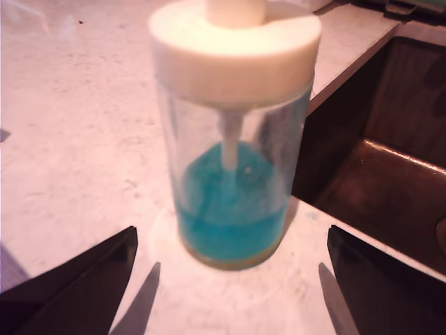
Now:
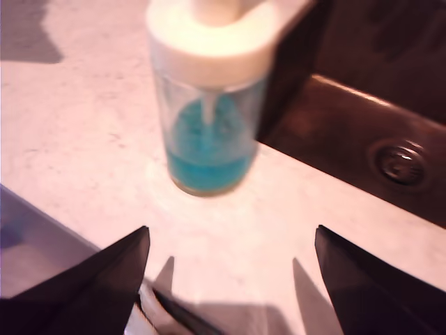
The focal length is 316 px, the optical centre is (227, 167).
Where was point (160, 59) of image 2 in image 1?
[163, 69]
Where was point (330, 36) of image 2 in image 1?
[382, 101]
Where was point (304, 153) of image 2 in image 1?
[356, 225]
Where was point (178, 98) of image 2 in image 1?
[187, 126]
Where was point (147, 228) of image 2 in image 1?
on the gripper
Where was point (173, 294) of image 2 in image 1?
out of view
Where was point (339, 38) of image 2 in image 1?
[393, 103]
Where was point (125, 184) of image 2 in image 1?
hidden
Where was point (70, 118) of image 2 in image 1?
[86, 165]
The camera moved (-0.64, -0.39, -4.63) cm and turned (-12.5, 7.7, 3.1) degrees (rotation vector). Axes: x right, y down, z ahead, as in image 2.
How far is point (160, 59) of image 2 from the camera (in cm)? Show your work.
Match in image 1: (163, 69)
Lens distortion: small
Corrected for the turn = (163, 69) rotated by (12.5, -7.7, -3.1) degrees = (100, -14)
Shift in y = -14 − 59 = -73 px
Pixels from centre = -14 − 167 = -181 px
Depth = (focal length × move down − pixels from centre × move ahead) / shift = (316 × (-0.39) − (-181) × (-4.63)) / (-73) = (-123.24 − 838.03) / (-73) = -961.27 / (-73) = 13.2 cm
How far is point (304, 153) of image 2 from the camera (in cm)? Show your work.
Match in image 1: (356, 225)
Lens distortion: small
Corrected for the turn = (356, 225) rotated by (12.5, -7.7, -3.1) degrees = (308, 149)
Shift in x = 308 − 304 = 4 px, too small to triangulate
Estimated depth ≈ 52.0 cm
